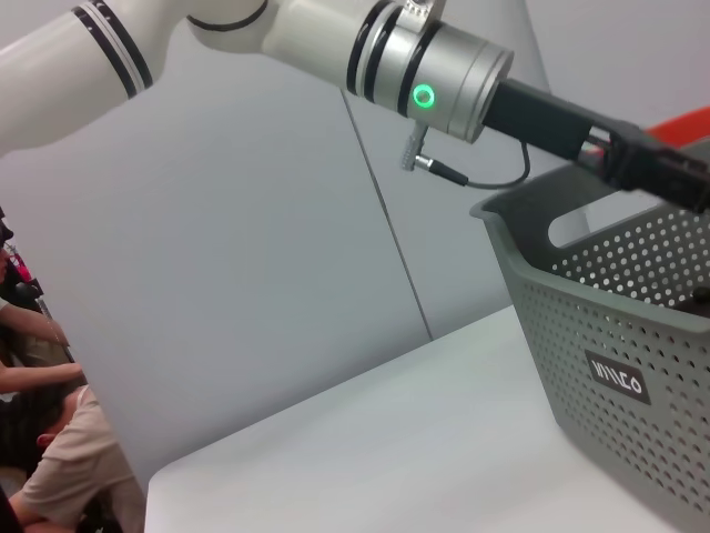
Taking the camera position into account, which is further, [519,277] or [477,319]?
[477,319]

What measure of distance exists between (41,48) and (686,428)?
1.355 ft

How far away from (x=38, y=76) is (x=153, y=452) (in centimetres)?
53.7

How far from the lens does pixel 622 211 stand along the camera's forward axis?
0.839 metres

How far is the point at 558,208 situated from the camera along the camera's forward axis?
561mm

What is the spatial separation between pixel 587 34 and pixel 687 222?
279 millimetres

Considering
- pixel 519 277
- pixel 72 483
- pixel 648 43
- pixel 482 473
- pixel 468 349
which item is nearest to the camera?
pixel 519 277

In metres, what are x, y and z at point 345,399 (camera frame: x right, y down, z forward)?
(-0.019, 0.149, 0.775)

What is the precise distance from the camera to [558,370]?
1.567ft

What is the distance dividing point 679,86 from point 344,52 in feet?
1.295

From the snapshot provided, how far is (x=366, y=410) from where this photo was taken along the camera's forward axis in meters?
0.728

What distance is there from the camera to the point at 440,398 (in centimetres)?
69.1

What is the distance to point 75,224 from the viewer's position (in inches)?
29.85

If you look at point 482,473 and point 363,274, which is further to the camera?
point 363,274

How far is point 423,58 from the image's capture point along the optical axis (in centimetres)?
42.2

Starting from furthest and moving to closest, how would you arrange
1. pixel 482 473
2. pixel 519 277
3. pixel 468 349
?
pixel 468 349 → pixel 482 473 → pixel 519 277

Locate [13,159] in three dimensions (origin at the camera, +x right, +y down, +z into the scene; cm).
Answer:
(-37.6, -11.9, 73.3)

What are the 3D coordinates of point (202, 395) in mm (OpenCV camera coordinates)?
(-194, 153, 820)

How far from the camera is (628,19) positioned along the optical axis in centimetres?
68.9

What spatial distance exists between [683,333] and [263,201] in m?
0.578

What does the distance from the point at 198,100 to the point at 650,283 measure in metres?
0.516

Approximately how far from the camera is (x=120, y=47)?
40.9 centimetres
